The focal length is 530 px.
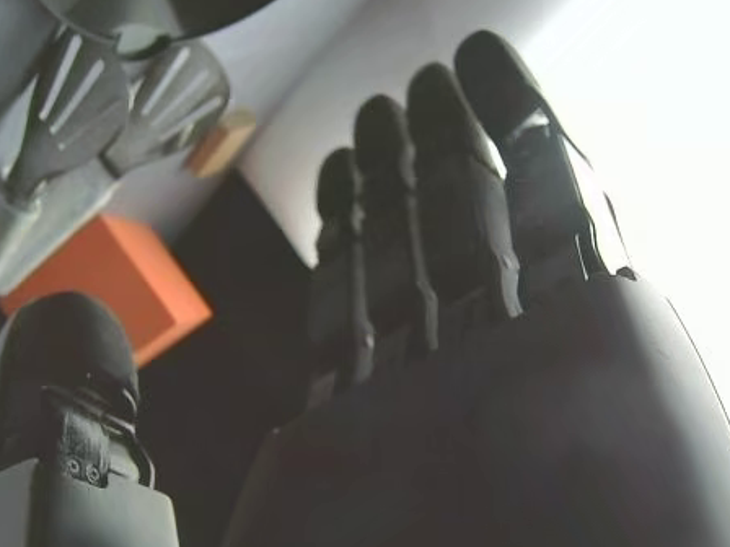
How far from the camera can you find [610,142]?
0.340m

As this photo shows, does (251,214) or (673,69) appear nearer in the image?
(673,69)

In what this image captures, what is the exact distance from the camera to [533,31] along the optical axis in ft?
1.085

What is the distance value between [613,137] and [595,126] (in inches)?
0.52

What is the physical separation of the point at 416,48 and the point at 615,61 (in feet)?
0.415

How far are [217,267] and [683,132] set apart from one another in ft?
1.519

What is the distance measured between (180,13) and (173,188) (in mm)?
236

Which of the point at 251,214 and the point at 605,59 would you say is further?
the point at 251,214

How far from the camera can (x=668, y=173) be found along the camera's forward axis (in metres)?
0.335

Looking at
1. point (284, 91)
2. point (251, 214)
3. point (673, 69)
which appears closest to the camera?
point (673, 69)

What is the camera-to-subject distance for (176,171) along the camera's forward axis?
418mm

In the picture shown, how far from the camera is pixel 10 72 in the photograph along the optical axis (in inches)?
8.54

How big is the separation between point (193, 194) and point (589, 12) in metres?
0.344

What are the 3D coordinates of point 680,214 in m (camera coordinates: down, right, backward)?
(-0.038, 0.203, -0.344)

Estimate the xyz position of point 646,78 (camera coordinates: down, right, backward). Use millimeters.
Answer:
(-115, 166, -317)

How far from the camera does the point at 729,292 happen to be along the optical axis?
1.159 ft

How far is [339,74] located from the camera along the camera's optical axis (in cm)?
40.4

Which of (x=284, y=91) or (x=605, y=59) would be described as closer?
(x=605, y=59)

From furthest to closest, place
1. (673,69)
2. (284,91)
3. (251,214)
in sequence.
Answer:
1. (251,214)
2. (284,91)
3. (673,69)

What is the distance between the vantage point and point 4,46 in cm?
20.3

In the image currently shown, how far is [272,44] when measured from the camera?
1.108 feet

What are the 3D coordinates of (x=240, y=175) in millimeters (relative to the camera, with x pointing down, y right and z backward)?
(-96, -122, -526)

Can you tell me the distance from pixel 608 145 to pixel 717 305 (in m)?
0.135
